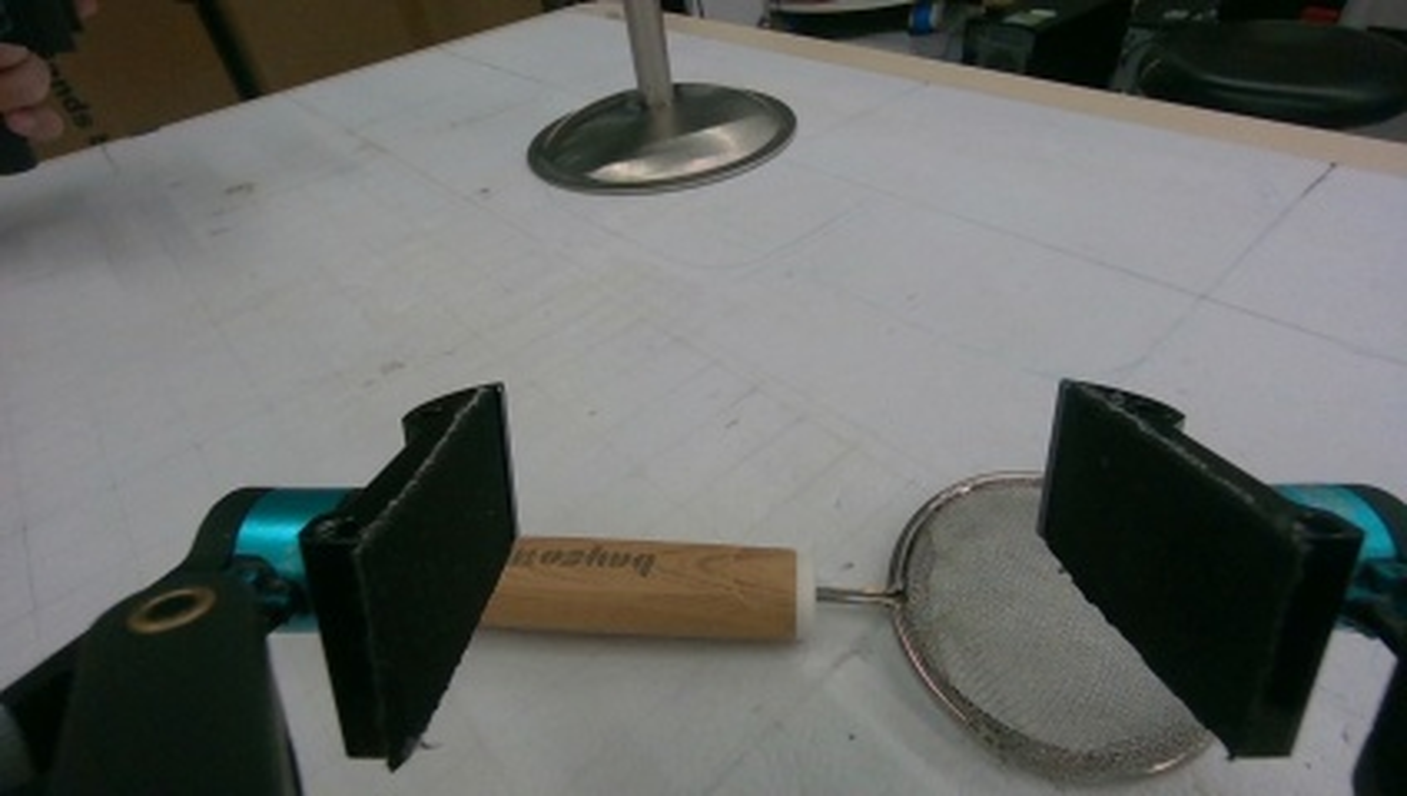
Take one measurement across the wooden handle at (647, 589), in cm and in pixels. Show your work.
Actual size: about 2.0 cm
Endpoints: (646, 635), (650, 542)
Size in pixels = sqrt((650 - 646)^2 + (635 - 542)^2) = 93 px
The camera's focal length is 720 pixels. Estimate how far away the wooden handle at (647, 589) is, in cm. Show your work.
Depth = focal length * actual size / size in pixels = 720 * 2.0 / 93 = 15.5 cm
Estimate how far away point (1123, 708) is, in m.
0.14
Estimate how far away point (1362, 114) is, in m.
0.85
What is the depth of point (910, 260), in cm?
27.6
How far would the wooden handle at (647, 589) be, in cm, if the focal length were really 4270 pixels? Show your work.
Depth = focal length * actual size / size in pixels = 4270 * 2.0 / 93 = 91.8 cm
